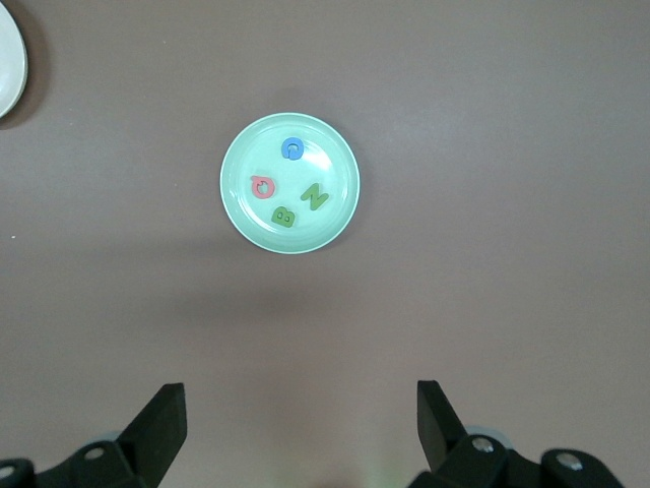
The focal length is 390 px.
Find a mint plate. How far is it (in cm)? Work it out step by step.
Position in the image: (245, 218)
Edges: (219, 183), (360, 183)
Span in pixels = 360 - 219 = 141 px
Real span ≈ 19.9 cm
Depth = focal length * real span / span in pixels = 390 * 19.9 / 141 = 55.0 cm
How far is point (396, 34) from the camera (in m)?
0.543
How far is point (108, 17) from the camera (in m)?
0.551
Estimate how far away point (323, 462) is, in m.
0.655
